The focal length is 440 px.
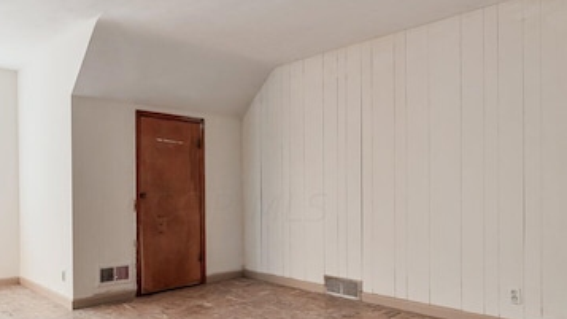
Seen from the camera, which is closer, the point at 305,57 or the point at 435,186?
the point at 435,186

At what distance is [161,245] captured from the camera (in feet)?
15.2

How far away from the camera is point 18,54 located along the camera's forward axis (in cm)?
445

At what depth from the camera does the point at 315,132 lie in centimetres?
485

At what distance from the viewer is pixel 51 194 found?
4.21 metres

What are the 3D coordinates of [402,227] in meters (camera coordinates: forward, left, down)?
(4.12, -1.06, 0.64)

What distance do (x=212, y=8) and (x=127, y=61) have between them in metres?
1.06

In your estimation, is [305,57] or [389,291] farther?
[305,57]

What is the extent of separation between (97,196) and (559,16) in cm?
402

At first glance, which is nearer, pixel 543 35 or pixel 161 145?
pixel 543 35

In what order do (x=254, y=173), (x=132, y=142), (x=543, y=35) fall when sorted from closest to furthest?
(x=543, y=35) → (x=132, y=142) → (x=254, y=173)

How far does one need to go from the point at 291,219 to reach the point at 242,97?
158cm

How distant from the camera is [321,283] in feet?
15.3

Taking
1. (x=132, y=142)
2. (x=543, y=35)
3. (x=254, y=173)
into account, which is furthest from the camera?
(x=254, y=173)

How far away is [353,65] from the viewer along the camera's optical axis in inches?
180

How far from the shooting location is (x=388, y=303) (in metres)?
4.13

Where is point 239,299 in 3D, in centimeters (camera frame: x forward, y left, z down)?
(435, 46, 144)

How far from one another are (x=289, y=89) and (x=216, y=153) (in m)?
1.15

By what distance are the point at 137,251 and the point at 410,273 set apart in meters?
2.69

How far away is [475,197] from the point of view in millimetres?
3781

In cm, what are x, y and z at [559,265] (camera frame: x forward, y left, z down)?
(337, -195, 78)

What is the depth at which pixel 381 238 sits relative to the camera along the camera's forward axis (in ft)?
13.9

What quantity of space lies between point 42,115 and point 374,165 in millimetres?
3472
